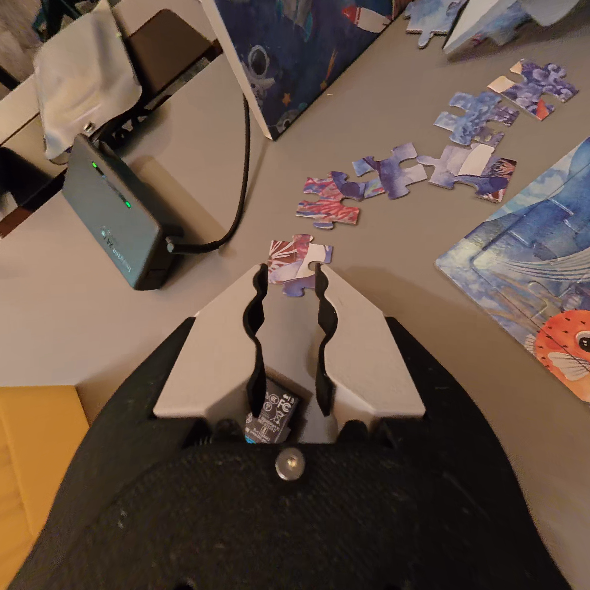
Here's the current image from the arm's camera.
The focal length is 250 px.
Q: is point [426, 247] more distant from the lens than point [83, 322]
(Y/N)
A: N
Q: What distance separates point [465, 105] from the camera? (Unit: inches)
A: 7.4in
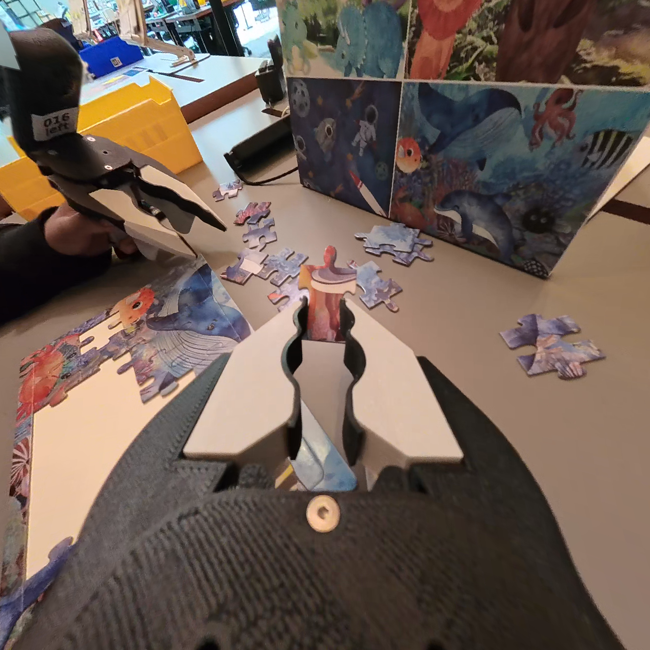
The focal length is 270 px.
Q: is point [470, 54] more distant from the lens than point [144, 63]
(Y/N)
A: N
Q: What distance separates point [73, 436] from the camera? (Unit: inches)
A: 8.7in
